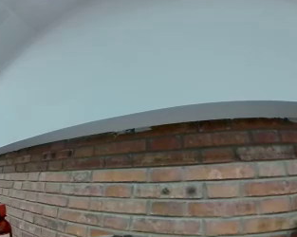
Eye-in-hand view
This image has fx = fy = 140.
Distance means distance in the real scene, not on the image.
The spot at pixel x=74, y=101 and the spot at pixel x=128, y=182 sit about 39.4 cm from each other.
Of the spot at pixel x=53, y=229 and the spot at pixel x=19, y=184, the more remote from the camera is the spot at pixel x=19, y=184.
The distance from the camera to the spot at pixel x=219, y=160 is 45.4 cm.
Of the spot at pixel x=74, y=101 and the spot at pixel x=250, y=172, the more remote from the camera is the spot at pixel x=74, y=101.
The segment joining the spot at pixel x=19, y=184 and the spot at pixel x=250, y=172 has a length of 118.1 cm.
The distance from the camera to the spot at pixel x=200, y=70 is 47.3 cm.
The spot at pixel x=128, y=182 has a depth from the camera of 47.8 cm.
